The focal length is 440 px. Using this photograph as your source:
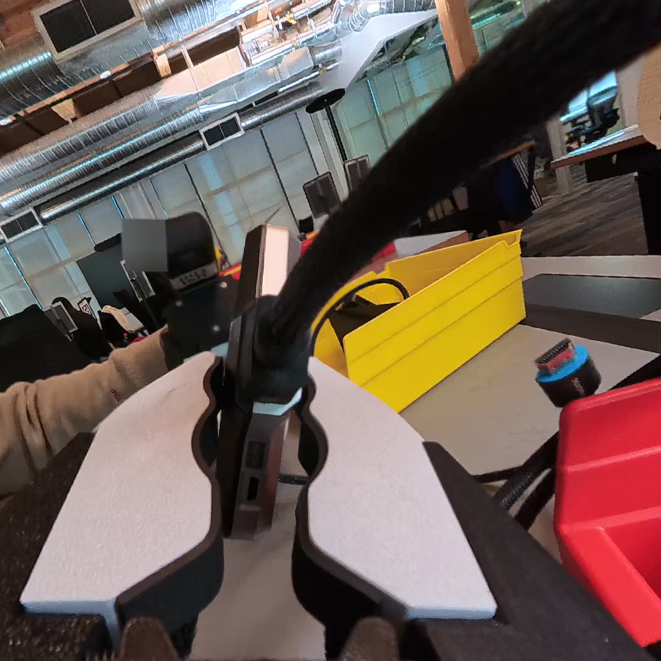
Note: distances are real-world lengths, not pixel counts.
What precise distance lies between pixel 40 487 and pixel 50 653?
0.103 feet

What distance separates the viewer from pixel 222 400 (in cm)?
12.0

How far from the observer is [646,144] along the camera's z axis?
2.054m

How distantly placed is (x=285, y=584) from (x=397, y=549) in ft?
0.807

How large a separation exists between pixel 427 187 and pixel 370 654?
0.059 m

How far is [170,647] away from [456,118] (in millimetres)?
71

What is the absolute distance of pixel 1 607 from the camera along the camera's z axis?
5.0 centimetres

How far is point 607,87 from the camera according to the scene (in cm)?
540.9

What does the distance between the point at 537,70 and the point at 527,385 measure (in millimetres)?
412

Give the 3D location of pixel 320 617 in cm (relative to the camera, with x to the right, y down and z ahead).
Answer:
(-0.2, 5.0, 7.0)

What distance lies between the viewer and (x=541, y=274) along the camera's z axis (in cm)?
73.3

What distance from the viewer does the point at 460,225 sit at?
4110 mm

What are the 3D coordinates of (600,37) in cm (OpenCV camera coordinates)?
(2.4, -2.6, 5.0)

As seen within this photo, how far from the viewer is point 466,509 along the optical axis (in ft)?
0.260

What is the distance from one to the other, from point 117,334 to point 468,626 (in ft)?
16.169

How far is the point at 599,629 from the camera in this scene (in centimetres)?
6.2

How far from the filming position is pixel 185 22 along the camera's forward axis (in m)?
3.571

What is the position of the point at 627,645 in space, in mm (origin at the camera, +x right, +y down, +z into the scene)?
(39, 43, 62)
